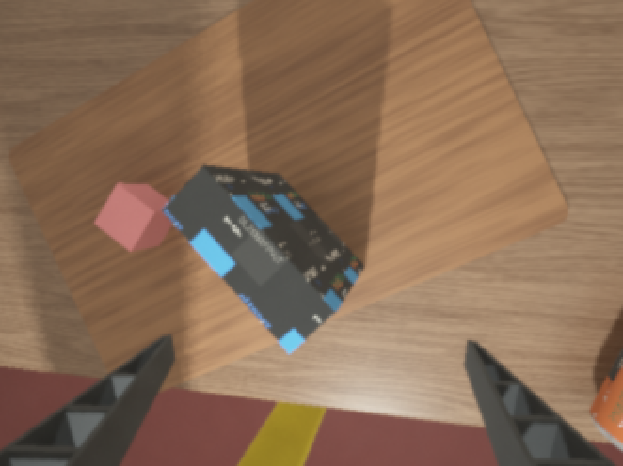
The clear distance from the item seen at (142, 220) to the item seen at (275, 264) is 6.5 centimeters.
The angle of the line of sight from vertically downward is 15 degrees.
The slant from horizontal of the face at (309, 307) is 0 degrees.
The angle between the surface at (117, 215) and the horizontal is 0 degrees.
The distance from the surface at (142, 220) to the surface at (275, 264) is 17.2 centimeters.
